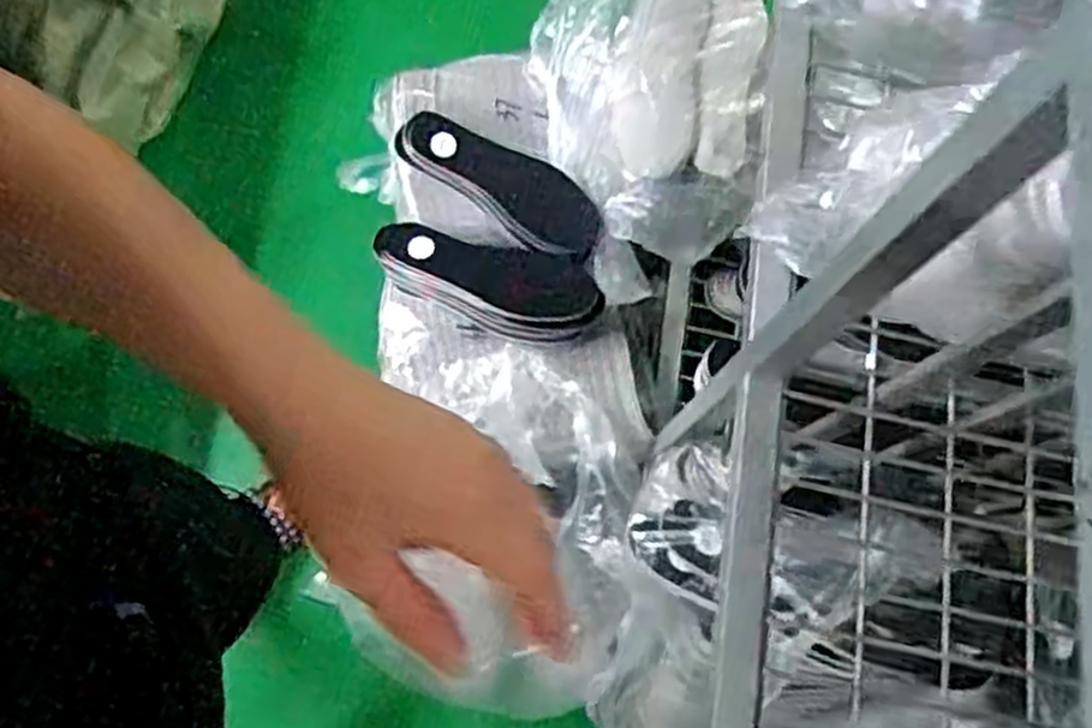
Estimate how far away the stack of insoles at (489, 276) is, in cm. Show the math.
Edges: (376, 259), (605, 305)
True size: about 25.8 cm
Apparent size = sqrt((605 - 376)^2 + (305 - 259)^2) = 234 px
Focal length: about 950 px
Distance = focal length * true size / apparent size = 950 * 25.8 / 234 = 104.7 cm
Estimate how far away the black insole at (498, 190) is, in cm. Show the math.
Edges: (412, 116), (596, 249)
True size: about 25.6 cm
Apparent size = sqrt((596 - 412)^2 + (249 - 116)^2) = 227 px
Distance = focal length * true size / apparent size = 950 * 25.6 / 227 = 107.1 cm
